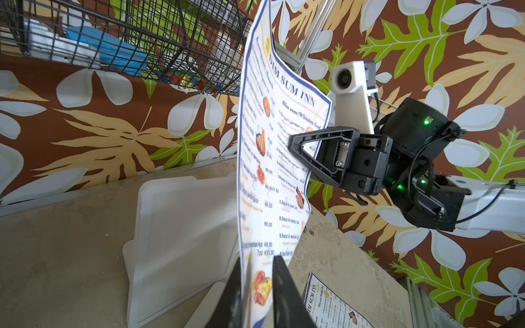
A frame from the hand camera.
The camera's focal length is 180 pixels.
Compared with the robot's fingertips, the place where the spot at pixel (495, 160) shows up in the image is higher.
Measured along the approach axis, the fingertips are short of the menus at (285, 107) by 11.8 centimeters.
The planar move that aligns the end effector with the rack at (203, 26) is 11.6 centimeters left and 14.9 centimeters up.
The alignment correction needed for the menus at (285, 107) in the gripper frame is 2.3 centimeters right and 5.2 centimeters up.
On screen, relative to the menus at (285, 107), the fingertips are lower.
